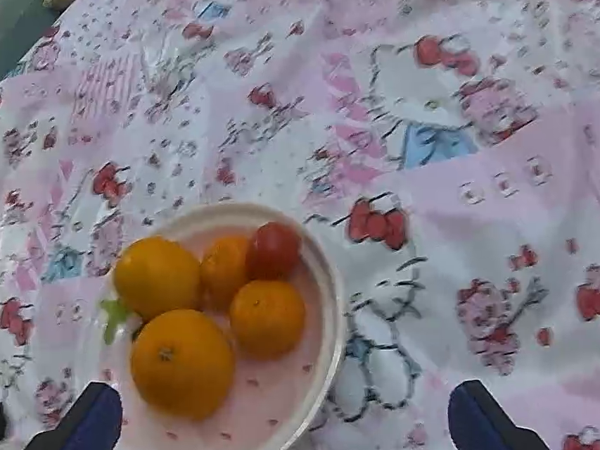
Looking at the smooth small orange at [268, 311] and the shiny red tomato at [272, 254], the one that is larger in real life is the smooth small orange.
The move from the shiny red tomato at [272, 254] to the smooth small orange at [268, 311] in camera left/right, up/down and forward/back is 0.2cm left, 3.2cm down and 0.8cm back.
